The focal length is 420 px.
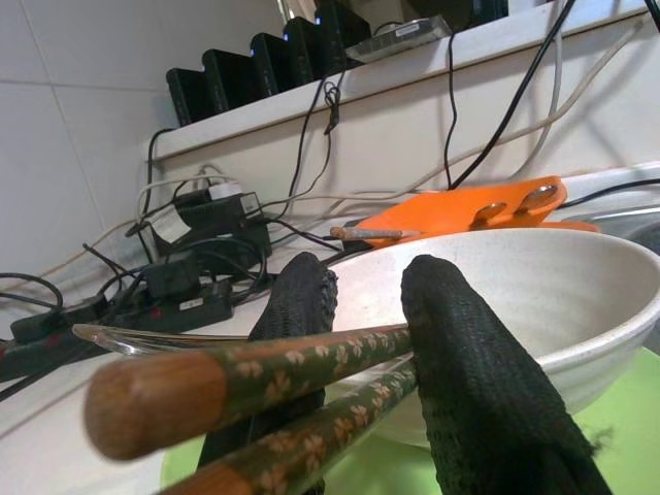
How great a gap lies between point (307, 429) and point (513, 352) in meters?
0.034

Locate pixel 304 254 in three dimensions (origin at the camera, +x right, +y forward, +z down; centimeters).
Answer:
(-0.6, 10.1, 0.2)

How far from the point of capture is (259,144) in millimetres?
711

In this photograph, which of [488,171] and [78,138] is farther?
[78,138]

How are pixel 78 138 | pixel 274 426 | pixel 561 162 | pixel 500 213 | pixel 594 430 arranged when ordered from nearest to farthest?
pixel 274 426
pixel 594 430
pixel 500 213
pixel 561 162
pixel 78 138

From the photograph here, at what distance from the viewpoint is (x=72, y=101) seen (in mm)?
663

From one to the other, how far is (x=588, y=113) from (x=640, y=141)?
0.223ft

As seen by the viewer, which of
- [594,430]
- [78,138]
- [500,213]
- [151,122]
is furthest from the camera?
[151,122]

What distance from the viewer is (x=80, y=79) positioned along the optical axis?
2.229ft

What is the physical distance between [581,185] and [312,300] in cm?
54.8

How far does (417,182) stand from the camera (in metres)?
0.582

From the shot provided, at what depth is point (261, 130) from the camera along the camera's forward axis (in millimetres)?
698

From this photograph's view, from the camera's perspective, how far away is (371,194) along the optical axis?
63.5 cm

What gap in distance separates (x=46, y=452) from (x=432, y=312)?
12.11 inches

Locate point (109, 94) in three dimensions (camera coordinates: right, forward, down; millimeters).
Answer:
(-383, 723, -266)

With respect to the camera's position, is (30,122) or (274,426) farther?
(30,122)

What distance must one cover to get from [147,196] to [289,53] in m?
0.340

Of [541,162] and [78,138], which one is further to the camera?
[78,138]

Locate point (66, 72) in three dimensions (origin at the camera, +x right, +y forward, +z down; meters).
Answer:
(-0.419, 0.660, -0.277)

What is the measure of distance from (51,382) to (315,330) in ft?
1.399

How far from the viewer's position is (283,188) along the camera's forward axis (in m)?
0.708

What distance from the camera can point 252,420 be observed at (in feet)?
0.221

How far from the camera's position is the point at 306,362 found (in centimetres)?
6.5
